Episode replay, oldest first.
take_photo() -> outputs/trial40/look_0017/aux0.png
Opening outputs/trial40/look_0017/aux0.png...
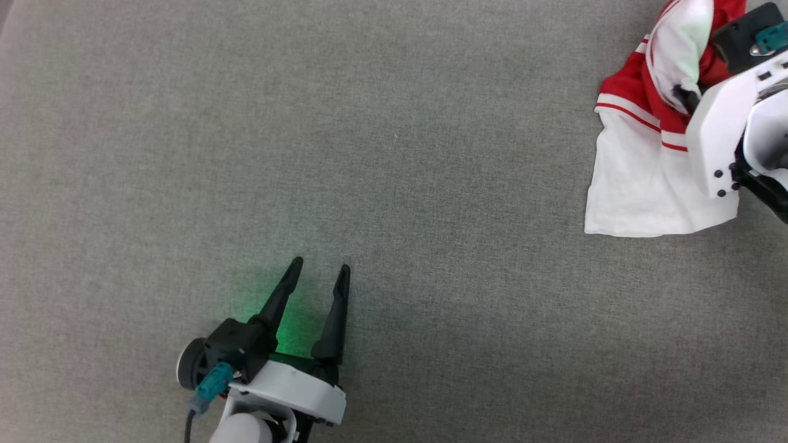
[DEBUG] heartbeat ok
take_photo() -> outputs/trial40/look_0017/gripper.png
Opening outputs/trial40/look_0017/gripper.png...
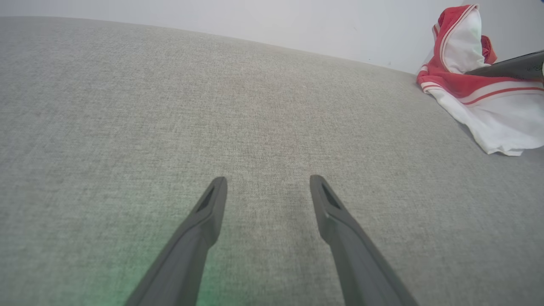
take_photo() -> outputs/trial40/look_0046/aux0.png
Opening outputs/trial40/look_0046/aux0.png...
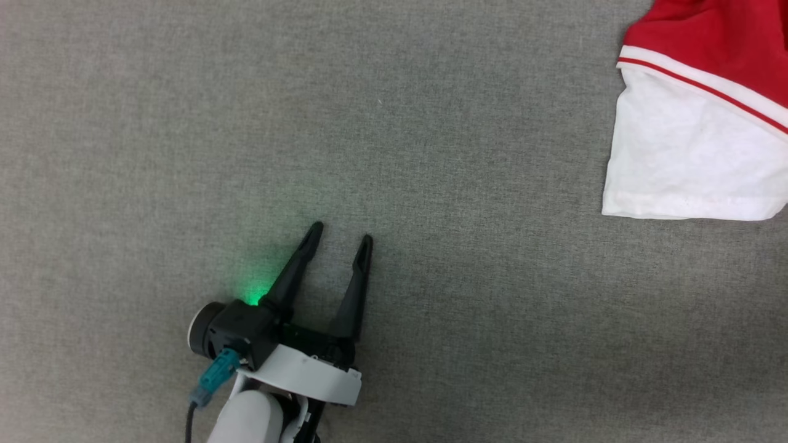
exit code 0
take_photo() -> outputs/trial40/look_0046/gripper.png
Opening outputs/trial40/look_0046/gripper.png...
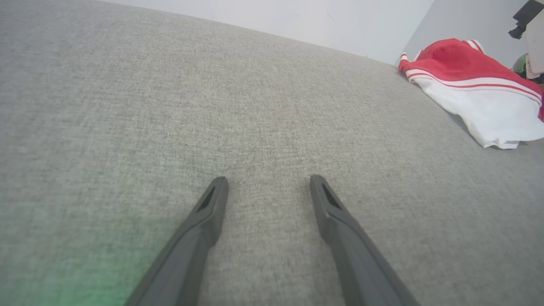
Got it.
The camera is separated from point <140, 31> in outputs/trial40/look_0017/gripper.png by 249 millimetres.
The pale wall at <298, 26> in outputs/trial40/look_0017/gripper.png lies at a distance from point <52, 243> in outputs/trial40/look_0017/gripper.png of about 551 millimetres.
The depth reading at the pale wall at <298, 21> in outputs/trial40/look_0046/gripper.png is 487 millimetres.
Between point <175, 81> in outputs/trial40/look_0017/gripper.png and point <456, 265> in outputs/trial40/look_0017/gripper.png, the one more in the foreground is point <456, 265> in outputs/trial40/look_0017/gripper.png.
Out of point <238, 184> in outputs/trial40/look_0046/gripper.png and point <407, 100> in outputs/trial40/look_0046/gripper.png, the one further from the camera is point <407, 100> in outputs/trial40/look_0046/gripper.png.
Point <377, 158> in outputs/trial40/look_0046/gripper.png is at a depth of 126 millimetres.
